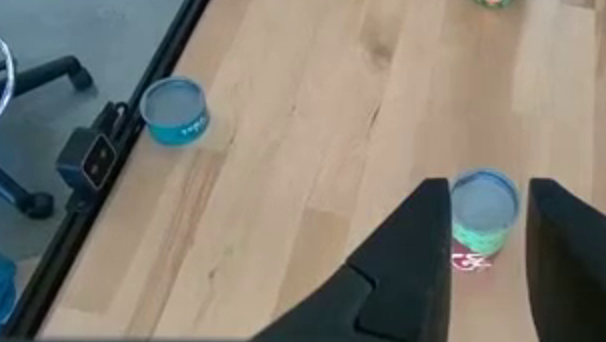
> How far does pixel <415, 61> lie from the point of view of this shot?
That's 73.7 cm.
> Tell me the distance from the camera to pixel <249, 185>.
I'd estimate 66.8 cm.
> I'd like the distance from the camera to pixel <117, 91>.
It's 177.1 cm away.
